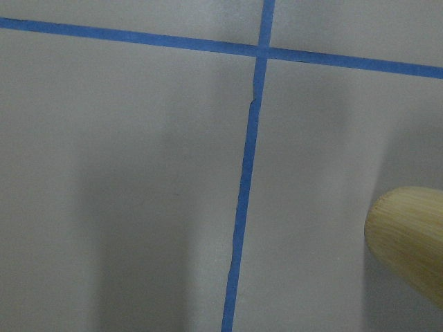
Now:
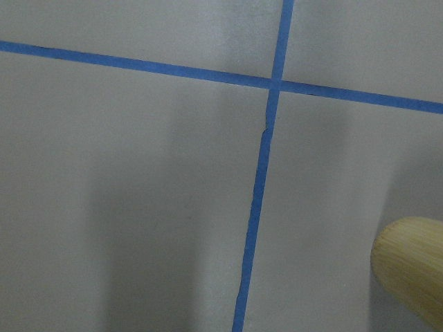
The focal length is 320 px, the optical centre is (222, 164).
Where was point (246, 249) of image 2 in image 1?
[236, 225]
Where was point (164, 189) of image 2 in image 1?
[150, 165]
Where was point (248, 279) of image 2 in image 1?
[239, 255]
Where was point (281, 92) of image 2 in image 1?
[269, 60]
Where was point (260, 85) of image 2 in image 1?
[246, 53]
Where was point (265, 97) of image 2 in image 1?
[252, 66]
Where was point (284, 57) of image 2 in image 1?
[272, 22]
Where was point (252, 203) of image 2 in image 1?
[241, 177]
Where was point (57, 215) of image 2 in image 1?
[40, 196]
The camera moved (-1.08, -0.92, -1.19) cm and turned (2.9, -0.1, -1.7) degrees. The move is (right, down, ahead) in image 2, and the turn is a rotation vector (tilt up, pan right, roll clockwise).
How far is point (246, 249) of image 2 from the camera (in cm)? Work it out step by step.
Same point in image 1: (236, 225)
Lens distortion: small
Corrected for the turn = (236, 225) rotated by (-2.9, 0.1, 1.7) degrees = (235, 242)
Disparity in x = 235 - 246 = -11 px
Pixels from centre = 235 - 222 = 13 px
Depth = (focal length × move right - pixels from centre × move ahead) / disparity = (320 × (-1.08) - 13 × (-1.19)) / (-11) = (-345.6 - (-15.47)) / (-11) = -330.13 / (-11) = 30.0 cm
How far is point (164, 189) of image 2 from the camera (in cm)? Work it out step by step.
Same point in image 1: (150, 165)
Lens distortion: small
Corrected for the turn = (150, 165) rotated by (-2.9, 0.1, 1.7) degrees = (150, 179)
Disparity in x = 150 - 164 = -14 px
Pixels from centre = 150 - 222 = -72 px
Depth = (focal length × move right - pixels from centre × move ahead) / disparity = (320 × (-1.08) - (-72) × (-1.19)) / (-14) = (-345.6 - 85.68) / (-14) = -431.28 / (-14) = 30.8 cm
